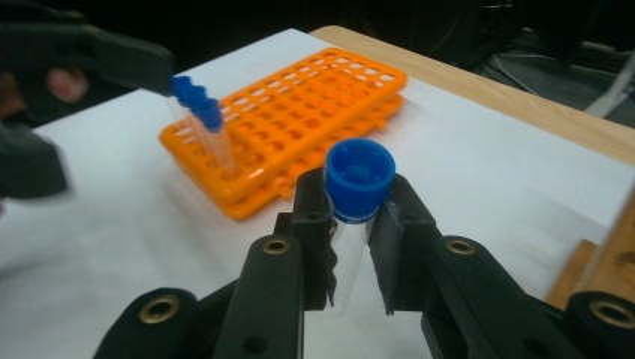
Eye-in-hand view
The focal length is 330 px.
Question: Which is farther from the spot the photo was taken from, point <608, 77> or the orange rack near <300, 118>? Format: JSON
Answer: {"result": "point <608, 77>"}

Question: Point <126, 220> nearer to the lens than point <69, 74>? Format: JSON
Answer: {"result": false}

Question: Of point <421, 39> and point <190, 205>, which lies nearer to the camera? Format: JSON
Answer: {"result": "point <190, 205>"}

